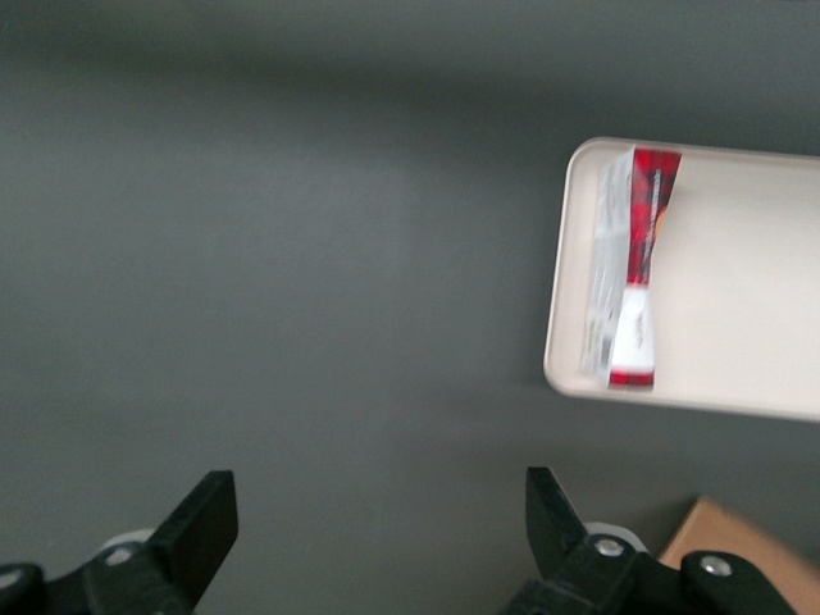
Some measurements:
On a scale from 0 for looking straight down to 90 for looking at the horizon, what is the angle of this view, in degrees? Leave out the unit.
4
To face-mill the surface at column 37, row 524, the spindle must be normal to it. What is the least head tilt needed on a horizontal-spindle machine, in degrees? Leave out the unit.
90
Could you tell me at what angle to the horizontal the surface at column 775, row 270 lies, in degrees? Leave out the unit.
0
